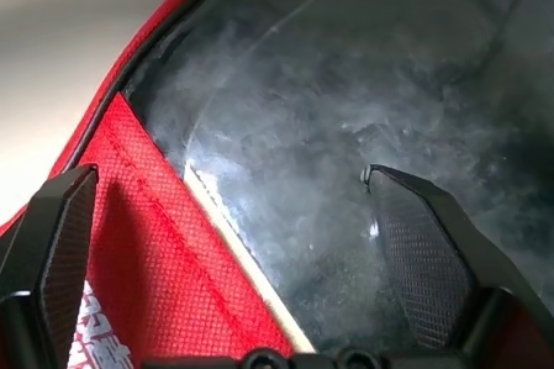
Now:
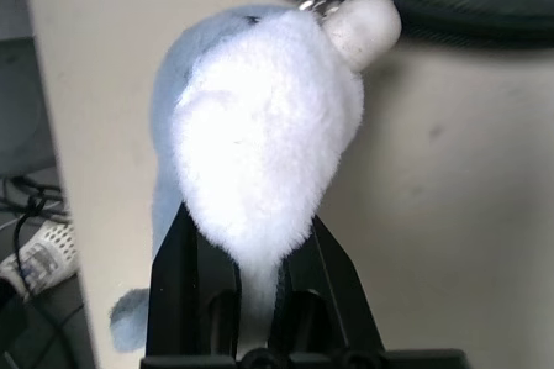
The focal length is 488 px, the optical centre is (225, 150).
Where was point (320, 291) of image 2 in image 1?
on the gripper
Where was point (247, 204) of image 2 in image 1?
out of view
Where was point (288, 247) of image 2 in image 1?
out of view
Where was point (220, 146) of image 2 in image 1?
out of view
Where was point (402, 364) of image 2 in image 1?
on the gripper
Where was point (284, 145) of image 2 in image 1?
out of view
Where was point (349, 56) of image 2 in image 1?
out of view
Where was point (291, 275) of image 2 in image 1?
on the gripper
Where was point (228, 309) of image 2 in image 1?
on the gripper
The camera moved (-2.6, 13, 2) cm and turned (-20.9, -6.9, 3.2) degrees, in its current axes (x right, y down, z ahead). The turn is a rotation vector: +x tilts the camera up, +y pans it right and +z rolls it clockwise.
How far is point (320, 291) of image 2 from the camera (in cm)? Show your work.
Same point in image 1: it moves with the camera, so can't triangulate
Depth by eye ≈ 9.5 cm
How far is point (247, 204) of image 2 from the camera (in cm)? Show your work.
Same point in image 1: out of view, so can't triangulate
Depth by eye ≈ 10.4 cm
